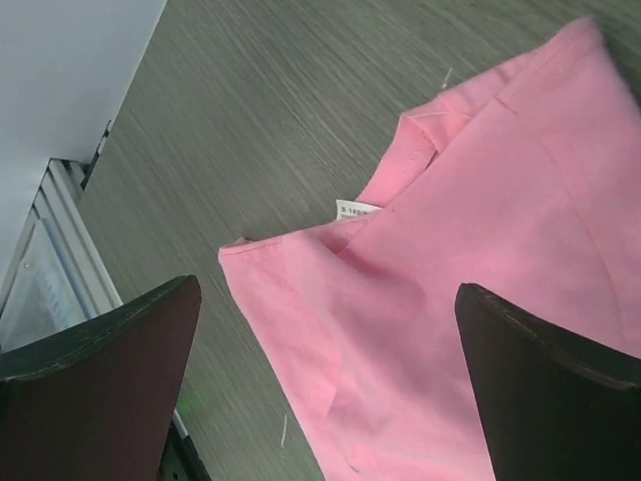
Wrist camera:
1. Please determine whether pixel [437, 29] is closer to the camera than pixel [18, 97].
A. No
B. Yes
B
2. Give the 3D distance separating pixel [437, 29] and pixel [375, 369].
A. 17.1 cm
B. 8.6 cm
A
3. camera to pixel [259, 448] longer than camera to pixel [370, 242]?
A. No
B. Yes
B
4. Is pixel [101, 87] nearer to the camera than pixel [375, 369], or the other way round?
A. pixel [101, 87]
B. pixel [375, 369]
B
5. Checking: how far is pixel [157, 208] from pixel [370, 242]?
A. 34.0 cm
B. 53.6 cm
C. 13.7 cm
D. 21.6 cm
D
